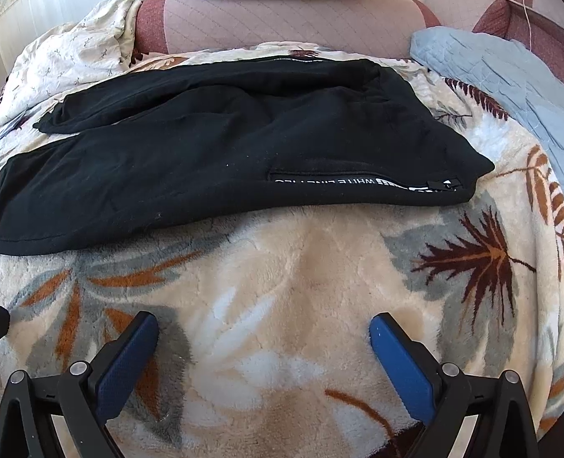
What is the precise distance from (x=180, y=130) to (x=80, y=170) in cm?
9.6

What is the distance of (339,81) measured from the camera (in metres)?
0.242

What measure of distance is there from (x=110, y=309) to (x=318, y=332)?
102 millimetres

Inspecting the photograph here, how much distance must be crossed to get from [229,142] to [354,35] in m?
0.497

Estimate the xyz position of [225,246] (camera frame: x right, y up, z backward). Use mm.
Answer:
(-29, -9, -128)

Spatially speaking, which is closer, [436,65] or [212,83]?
[212,83]

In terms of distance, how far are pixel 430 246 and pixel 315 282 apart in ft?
0.264

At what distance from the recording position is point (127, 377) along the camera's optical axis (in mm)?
67

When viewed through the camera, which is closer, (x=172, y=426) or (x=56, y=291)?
(x=172, y=426)

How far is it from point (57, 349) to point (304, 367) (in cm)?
12.6

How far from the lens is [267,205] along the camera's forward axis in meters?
0.113

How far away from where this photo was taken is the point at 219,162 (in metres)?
0.162

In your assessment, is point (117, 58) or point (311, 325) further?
point (117, 58)

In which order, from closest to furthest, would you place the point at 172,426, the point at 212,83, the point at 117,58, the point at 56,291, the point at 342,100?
1. the point at 172,426
2. the point at 56,291
3. the point at 342,100
4. the point at 212,83
5. the point at 117,58

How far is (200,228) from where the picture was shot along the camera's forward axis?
13.6cm

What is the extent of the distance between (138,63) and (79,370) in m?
0.589

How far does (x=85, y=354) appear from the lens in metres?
0.085

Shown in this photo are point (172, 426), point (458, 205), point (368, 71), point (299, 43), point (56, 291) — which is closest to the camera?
point (172, 426)

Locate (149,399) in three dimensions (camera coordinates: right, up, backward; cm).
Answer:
(-5.5, -7.2, -7.9)

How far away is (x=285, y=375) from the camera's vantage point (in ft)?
0.294

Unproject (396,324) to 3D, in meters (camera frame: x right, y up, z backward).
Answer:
(0.049, -0.039, -0.094)

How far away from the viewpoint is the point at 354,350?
0.324ft

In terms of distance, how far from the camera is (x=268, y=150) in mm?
131
